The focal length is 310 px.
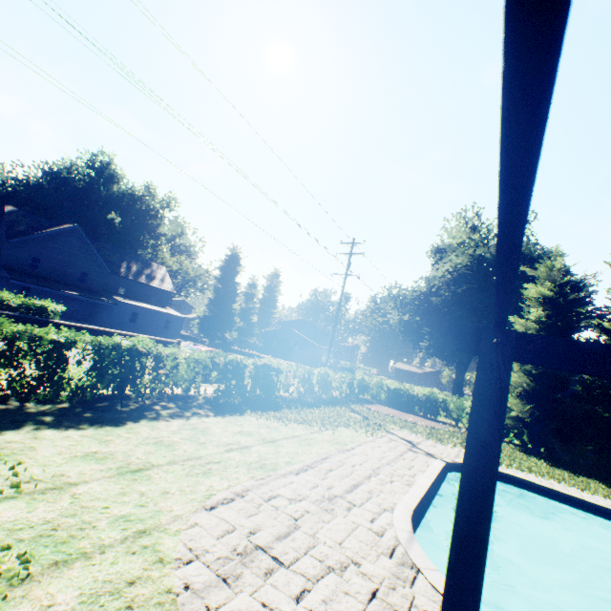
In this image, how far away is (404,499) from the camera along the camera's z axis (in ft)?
21.8

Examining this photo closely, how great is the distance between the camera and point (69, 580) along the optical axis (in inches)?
117

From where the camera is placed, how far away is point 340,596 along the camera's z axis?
11.7ft

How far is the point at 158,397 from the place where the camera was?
32.8ft

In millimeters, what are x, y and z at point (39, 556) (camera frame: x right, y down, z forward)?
(-2759, 2600, 3170)

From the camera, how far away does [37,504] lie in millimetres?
3916

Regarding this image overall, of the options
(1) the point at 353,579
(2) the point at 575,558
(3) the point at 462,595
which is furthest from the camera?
(2) the point at 575,558

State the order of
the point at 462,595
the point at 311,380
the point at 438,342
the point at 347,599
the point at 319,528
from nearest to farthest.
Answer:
the point at 462,595
the point at 347,599
the point at 319,528
the point at 311,380
the point at 438,342

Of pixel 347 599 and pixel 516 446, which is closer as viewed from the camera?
pixel 347 599

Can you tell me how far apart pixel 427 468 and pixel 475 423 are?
9.58 meters

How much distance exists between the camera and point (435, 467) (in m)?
9.75

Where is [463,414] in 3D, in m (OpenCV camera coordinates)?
(11.45, 7.92, 22.14)

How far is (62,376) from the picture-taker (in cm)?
739

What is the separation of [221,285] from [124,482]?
4190cm

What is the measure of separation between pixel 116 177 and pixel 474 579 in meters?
65.7

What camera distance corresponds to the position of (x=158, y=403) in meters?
9.73

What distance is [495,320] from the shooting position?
1527 mm

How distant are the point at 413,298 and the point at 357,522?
3533 cm

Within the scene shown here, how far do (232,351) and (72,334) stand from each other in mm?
37607

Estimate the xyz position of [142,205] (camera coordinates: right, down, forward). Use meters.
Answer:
(-29.74, -18.23, 55.81)

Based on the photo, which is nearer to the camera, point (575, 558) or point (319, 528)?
point (319, 528)

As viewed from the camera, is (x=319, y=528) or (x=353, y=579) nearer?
(x=353, y=579)

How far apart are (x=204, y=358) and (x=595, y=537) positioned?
1415cm
